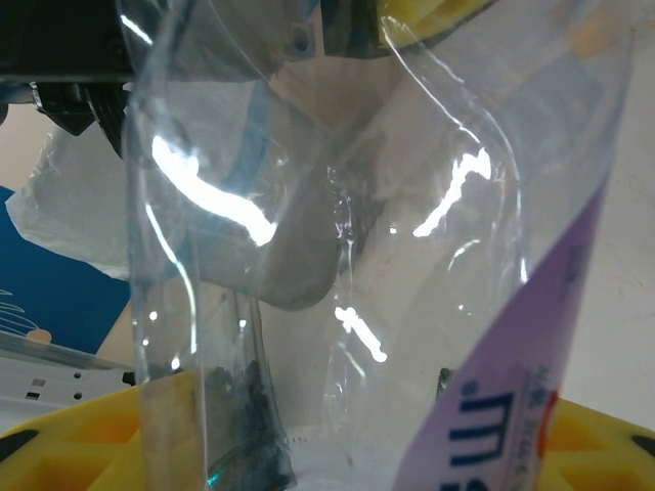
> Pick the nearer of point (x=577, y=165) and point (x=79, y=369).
Point (x=577, y=165).
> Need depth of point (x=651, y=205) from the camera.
0.226 m.
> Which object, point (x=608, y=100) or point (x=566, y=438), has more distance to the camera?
Point (x=608, y=100).
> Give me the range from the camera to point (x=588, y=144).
0.270 m.
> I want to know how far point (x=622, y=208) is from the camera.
0.237 m.
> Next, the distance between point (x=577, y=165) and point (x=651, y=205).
0.056 m.
